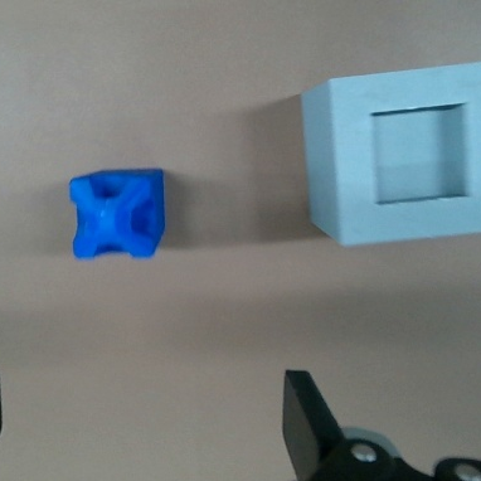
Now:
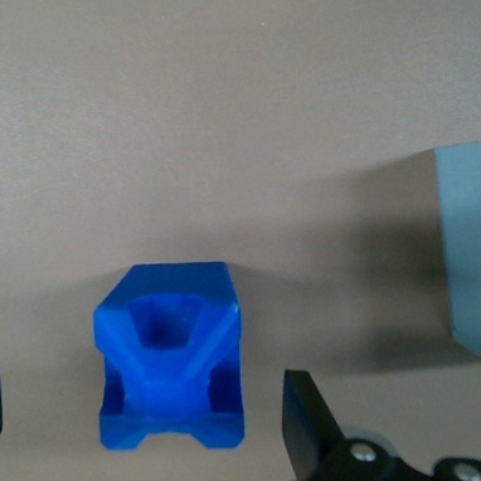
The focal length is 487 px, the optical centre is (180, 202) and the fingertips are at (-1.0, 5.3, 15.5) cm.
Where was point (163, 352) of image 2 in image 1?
[106, 199]
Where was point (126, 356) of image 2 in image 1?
[86, 202]
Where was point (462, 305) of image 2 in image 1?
[314, 197]
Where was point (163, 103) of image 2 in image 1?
[120, 61]
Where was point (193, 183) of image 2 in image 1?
[140, 115]
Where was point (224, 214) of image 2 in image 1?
[161, 136]
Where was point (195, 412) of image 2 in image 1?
[124, 232]
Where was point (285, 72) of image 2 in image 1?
[202, 40]
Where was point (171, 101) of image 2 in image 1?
[126, 59]
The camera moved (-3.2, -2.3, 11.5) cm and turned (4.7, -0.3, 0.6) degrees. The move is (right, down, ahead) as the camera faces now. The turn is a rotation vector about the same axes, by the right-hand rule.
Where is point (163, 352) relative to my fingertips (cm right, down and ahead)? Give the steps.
Match in image 1: (106, 199)
Lens distortion: small
With the camera's turn undone = (106, 199) rotated by (-4.7, 0.3, -0.6) degrees = (109, 240)
Disparity in y = 240 - 352 = -112 px
Pixels from centre = 240 - 202 = 38 px
Depth = (focal length * move down - pixels from centre * move ahead) / disparity = (487 * (-2.3) - 38 * 11.5) / (-112) = (-1120.1 - 437) / (-112) = -1557.1 / (-112) = 13.9 cm
Right of the camera = (x - centre x) * depth / focal length = (163 - 180) * 13.9 / 487 = -0.5 cm
Down from the camera = (y - centre y) * depth / focal length = (352 - 202) * 13.9 / 487 = 4.3 cm
From the fingertips = (right, down, depth) - fingertips = (-0.5, 4.3, 13.9) - (-1.0, 5.3, 15.5) = (0.5, -1.0, -1.6) cm
If I closed now, would that point be between the fingertips? maybe
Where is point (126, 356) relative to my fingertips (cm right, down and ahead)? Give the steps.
Match in image 1: (86, 202)
Lens distortion: small
With the camera's turn undone = (86, 202) rotated by (-4.7, 0.3, -0.6) degrees = (89, 243)
Disparity in y = 243 - 356 = -113 px
Pixels from centre = 243 - 202 = 41 px
Depth = (focal length * move down - pixels from centre * move ahead) / disparity = (487 * (-2.3) - 41 * 11.5) / (-113) = (-1120.1 - 471.5) / (-113) = -1591.6 / (-113) = 14.1 cm
Right of the camera = (x - centre x) * depth / focal length = (126 - 180) * 14.1 / 487 = -1.6 cm
Down from the camera = (y - centre y) * depth / focal length = (356 - 202) * 14.1 / 487 = 4.5 cm
From the fingertips = (right, down, depth) - fingertips = (-1.6, 4.5, 14.1) - (-1.0, 5.3, 15.5) = (-0.6, -0.8, -1.4) cm
If I closed now, would that point be between the fingertips? maybe
